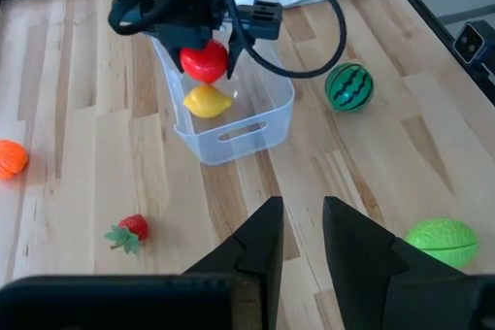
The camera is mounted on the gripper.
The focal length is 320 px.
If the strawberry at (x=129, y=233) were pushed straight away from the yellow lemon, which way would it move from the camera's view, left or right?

Left.

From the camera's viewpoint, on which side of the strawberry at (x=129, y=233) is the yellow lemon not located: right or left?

Left.

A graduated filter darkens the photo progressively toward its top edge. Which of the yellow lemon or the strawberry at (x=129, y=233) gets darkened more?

The yellow lemon.

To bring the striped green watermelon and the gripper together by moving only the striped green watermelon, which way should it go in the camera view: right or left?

Left.

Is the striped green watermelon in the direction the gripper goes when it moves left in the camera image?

No.

